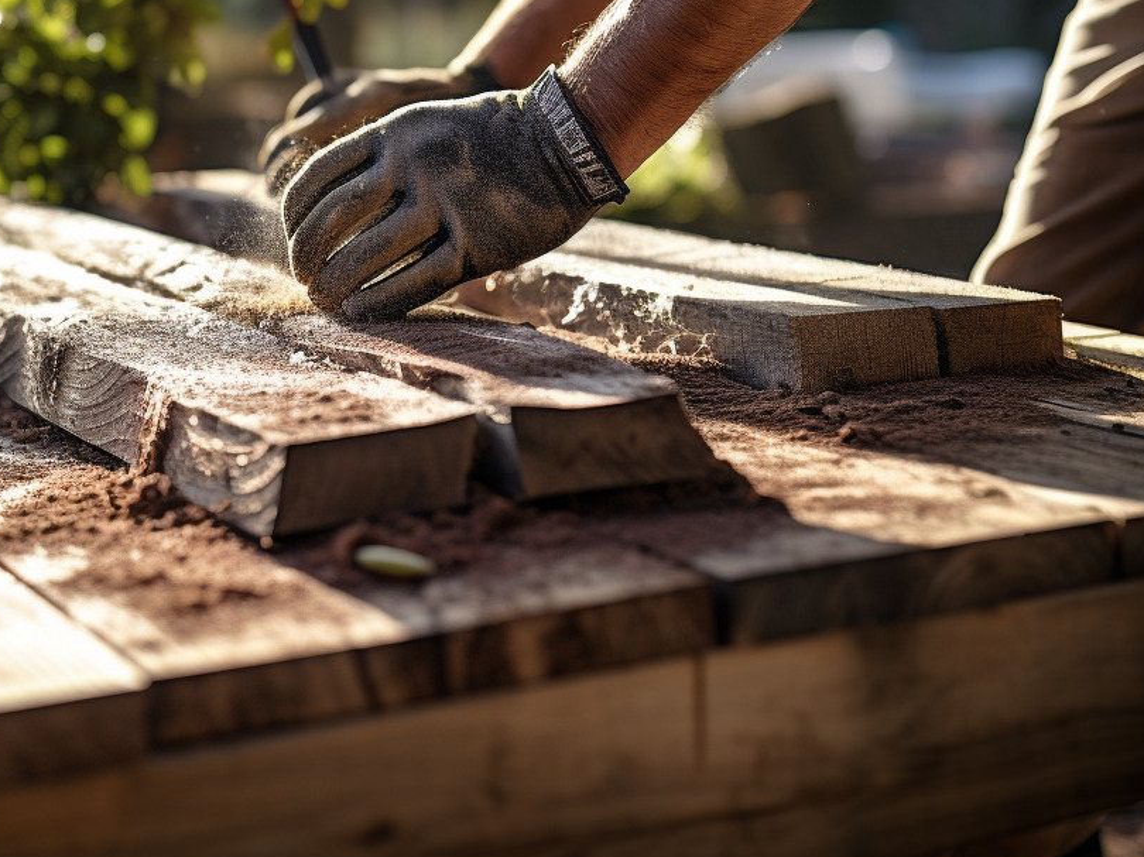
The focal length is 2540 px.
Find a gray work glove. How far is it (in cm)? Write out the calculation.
Location: (442, 198)
Edge pixels: (288, 254), (599, 143)
Size in pixels = √((599 - 288)² + (254 - 143)²) = 330 px
Real size ≈ 17.0 cm
Distance from the camera = focal length · real size / size in pixels = 2540 · 17.0 / 330 = 130.8 cm
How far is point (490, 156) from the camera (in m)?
1.304
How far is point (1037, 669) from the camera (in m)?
1.096
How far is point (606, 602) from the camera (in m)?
1.023
